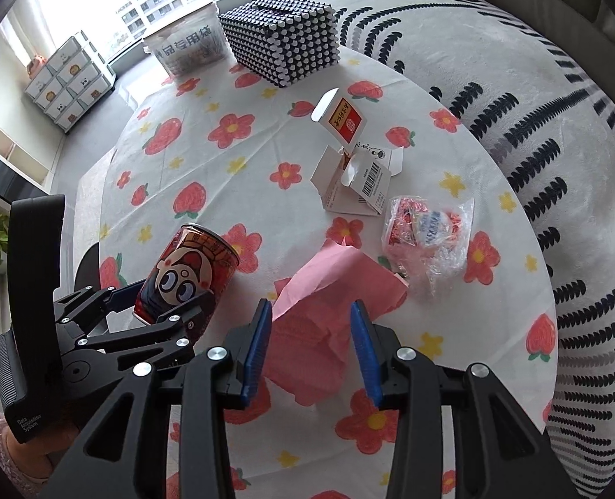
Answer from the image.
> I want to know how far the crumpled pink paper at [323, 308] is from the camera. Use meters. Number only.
0.146
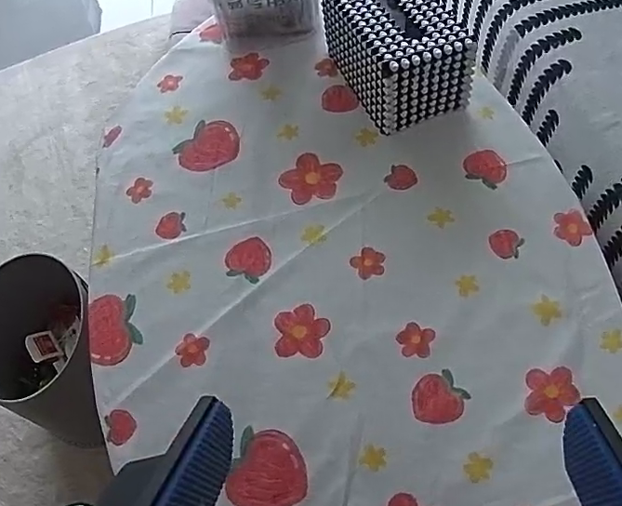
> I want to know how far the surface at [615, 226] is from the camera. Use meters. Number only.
0.583
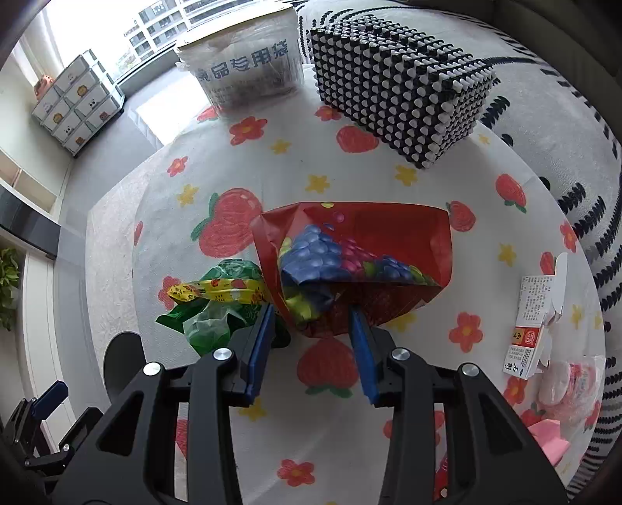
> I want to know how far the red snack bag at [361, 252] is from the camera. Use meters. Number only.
0.125
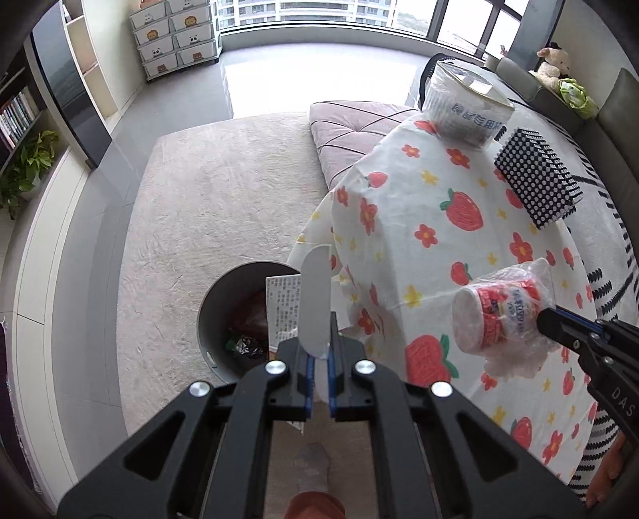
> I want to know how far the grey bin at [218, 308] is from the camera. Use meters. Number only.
0.433
